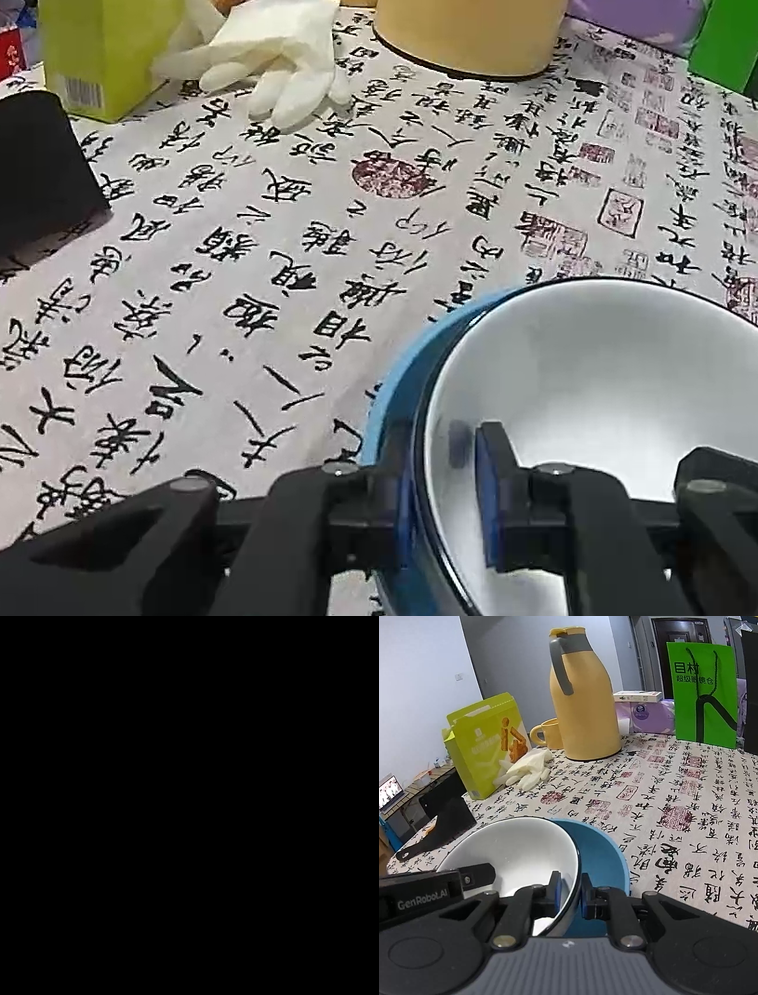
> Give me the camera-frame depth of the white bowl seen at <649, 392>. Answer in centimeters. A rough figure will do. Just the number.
18
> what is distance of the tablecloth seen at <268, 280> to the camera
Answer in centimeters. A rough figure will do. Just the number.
31
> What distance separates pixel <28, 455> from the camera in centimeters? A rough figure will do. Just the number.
22
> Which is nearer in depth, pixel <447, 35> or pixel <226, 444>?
pixel <226, 444>
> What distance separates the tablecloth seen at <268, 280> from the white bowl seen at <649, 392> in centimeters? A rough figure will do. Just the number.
18
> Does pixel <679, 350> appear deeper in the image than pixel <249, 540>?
Yep.
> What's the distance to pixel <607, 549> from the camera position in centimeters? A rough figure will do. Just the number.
8
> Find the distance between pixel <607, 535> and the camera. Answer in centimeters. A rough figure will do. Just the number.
8
